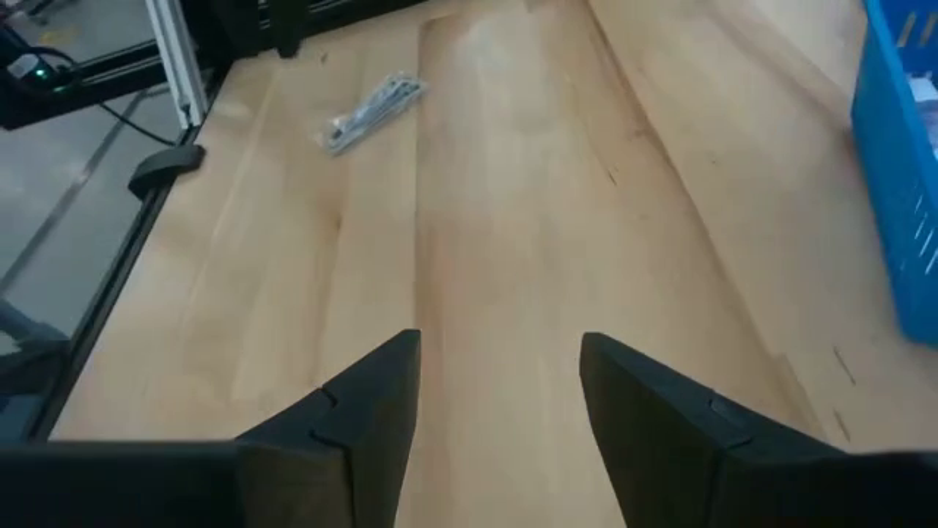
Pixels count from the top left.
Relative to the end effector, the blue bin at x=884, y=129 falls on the right.
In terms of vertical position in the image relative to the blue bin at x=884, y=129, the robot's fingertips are further down.
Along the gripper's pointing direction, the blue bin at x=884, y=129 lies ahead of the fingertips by 9.0 centimetres.
